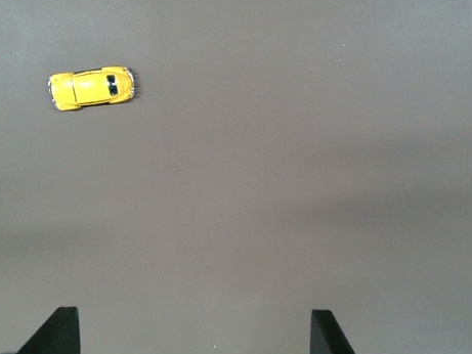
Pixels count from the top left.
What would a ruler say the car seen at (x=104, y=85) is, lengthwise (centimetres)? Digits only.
10.8
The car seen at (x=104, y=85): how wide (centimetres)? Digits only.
4.3
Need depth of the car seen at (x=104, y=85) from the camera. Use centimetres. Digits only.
49.4
